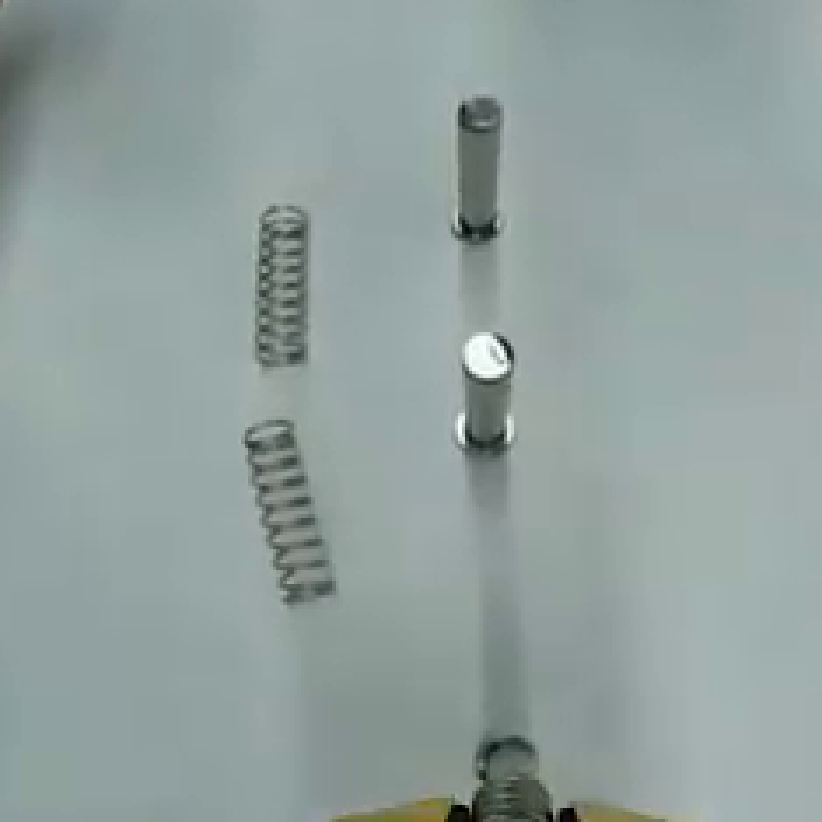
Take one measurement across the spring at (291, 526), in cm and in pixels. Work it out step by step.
Real span ≈ 5.4 cm
Opposite edges: (264, 425), (310, 598)
Span in pixels = sqrt((310 - 264)^2 + (598 - 425)^2) = 179 px
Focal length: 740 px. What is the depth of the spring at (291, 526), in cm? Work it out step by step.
Distance = focal length * real span / span in pixels = 740 * 5.4 / 179 = 22.3 cm
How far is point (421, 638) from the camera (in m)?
0.206
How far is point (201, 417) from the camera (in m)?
0.218
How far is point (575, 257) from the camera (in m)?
0.236
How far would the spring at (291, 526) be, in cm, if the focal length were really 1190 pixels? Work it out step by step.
Distance = focal length * real span / span in pixels = 1190 * 5.4 / 179 = 35.9 cm
